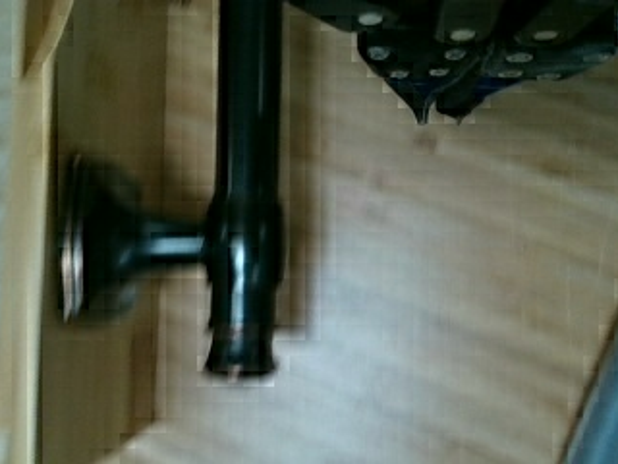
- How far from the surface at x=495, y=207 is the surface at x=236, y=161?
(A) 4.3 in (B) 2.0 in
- (A)
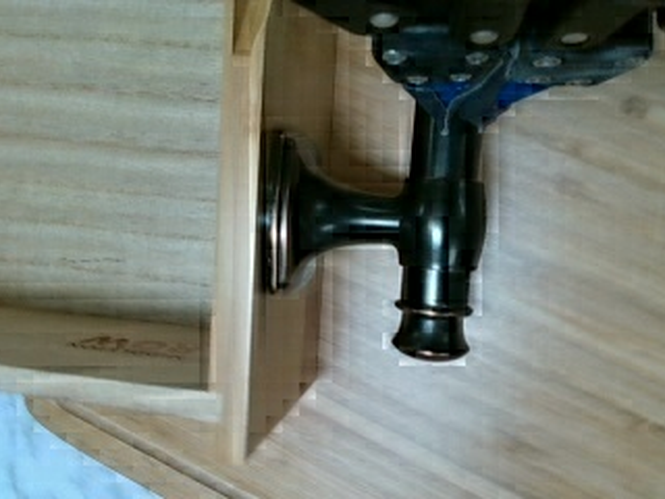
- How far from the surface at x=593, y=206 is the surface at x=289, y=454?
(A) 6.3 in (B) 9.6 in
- (A)
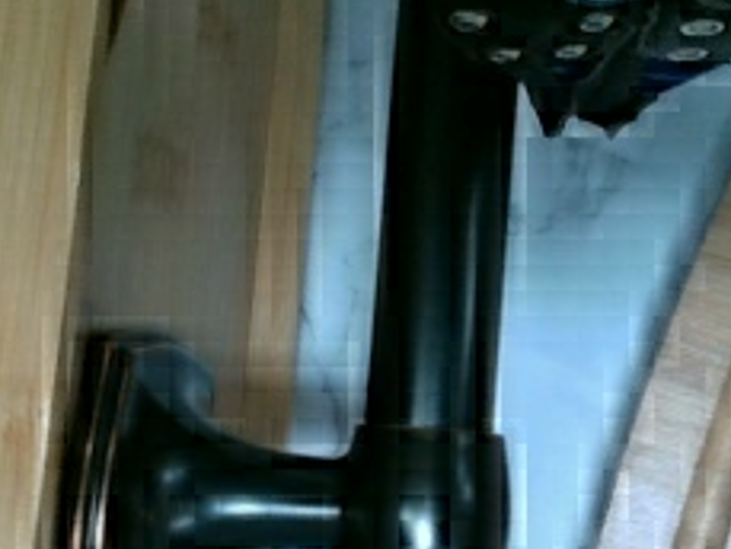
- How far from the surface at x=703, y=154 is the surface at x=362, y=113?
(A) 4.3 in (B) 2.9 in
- (B)
